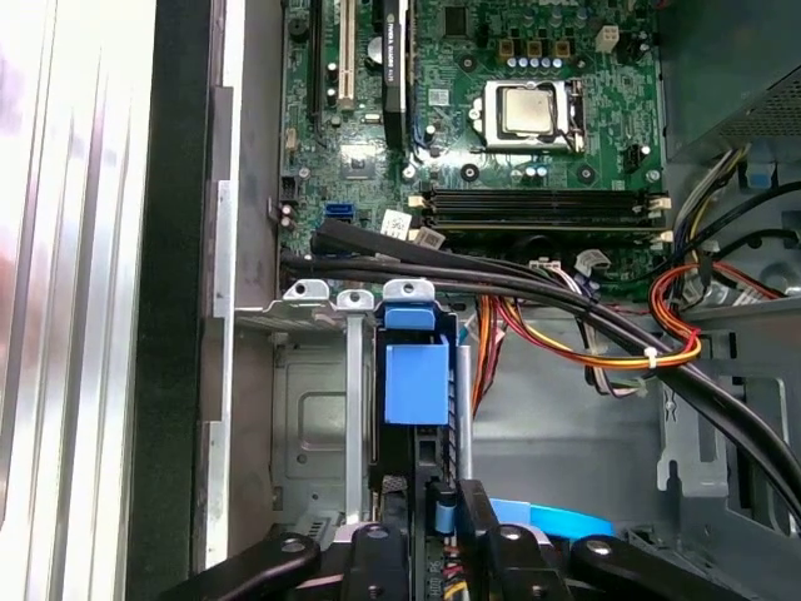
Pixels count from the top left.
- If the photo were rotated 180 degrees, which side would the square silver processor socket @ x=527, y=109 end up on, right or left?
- Left
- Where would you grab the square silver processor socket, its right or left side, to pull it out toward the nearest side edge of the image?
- Right
